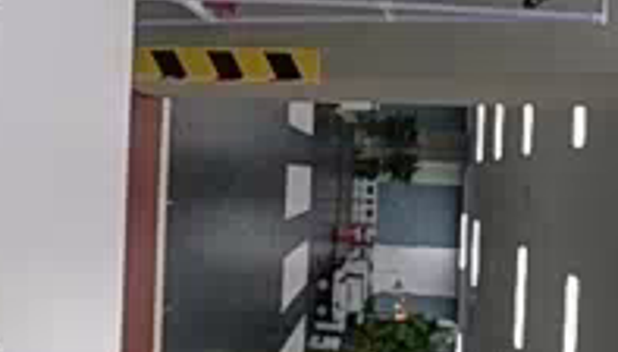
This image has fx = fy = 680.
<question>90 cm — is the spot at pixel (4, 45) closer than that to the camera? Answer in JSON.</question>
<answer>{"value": true}</answer>
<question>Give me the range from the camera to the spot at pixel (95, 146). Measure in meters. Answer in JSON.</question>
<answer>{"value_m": 0.535}</answer>
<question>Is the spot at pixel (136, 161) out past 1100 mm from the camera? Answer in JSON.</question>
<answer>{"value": true}</answer>
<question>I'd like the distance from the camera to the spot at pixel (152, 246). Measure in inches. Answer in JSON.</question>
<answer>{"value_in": 118.8}</answer>
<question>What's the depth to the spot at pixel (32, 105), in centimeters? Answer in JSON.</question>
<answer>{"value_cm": 44.1}</answer>
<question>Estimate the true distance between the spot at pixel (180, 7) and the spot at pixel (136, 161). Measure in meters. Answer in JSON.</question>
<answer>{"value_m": 0.828}</answer>
